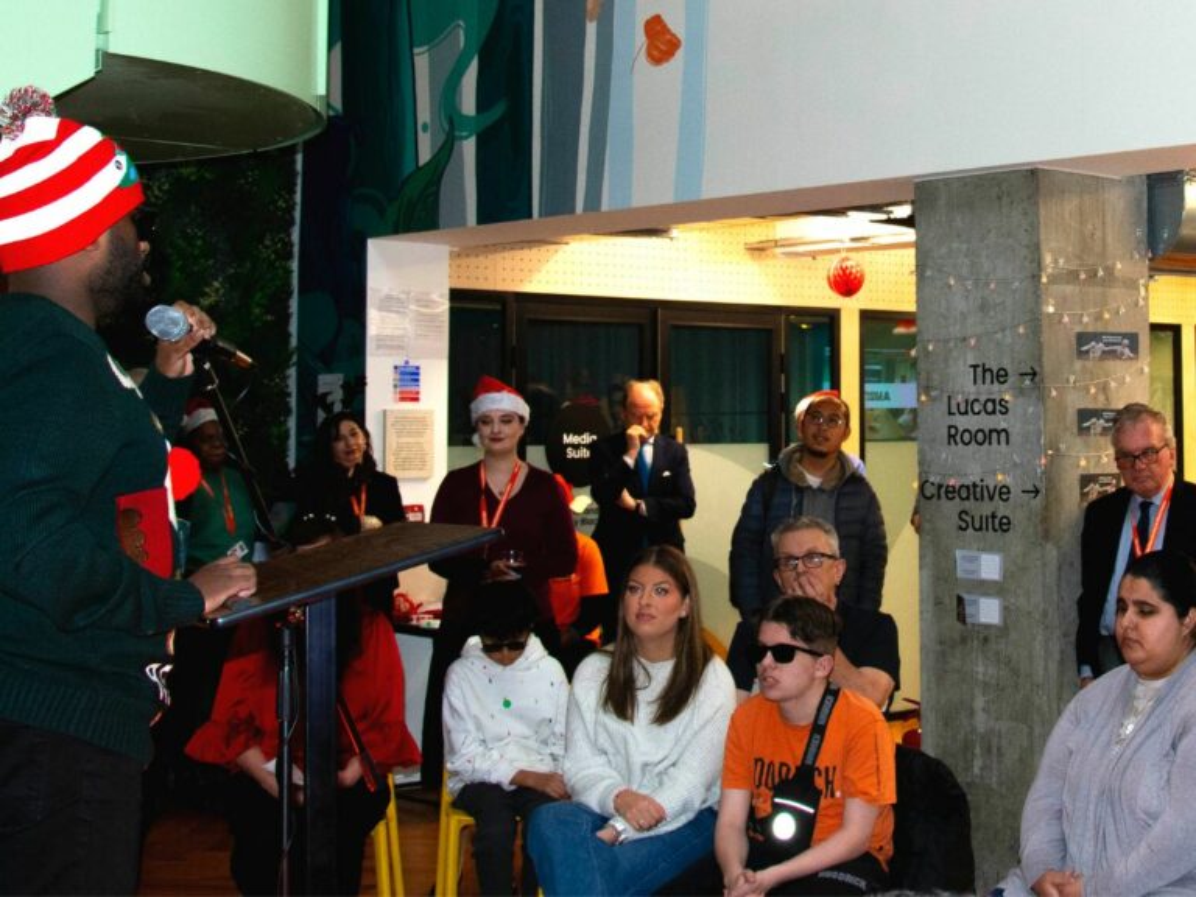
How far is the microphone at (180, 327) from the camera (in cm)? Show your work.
Edge pixels: (154, 306), (246, 368)
Actual size parallel to the image plane: about 16.7 cm
Size in the image = sqrt((246 - 154)^2 + (368 - 306)^2) = 111 px
Focal length: about 1560 px
Distance from the camera = focal length * actual size / size in the image = 1560 * 16.7 / 111 = 234.7 cm
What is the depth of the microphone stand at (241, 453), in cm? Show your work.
Edge pixels: (224, 343), (262, 540)
Actual size parallel to the image plane: about 30.6 cm
Size in the image = sqrt((262 - 224)^2 + (540 - 343)^2) = 201 px
Distance from the camera = focal length * actual size / size in the image = 1560 * 30.6 / 201 = 237.5 cm
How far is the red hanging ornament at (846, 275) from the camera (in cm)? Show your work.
Edge pixels: (846, 256), (846, 298)
Actual size parallel to the image plane: about 22.7 cm
Size in the image = 298 - 256 = 42 px
Distance from the camera = focal length * actual size / size in the image = 1560 * 22.7 / 42 = 843.1 cm
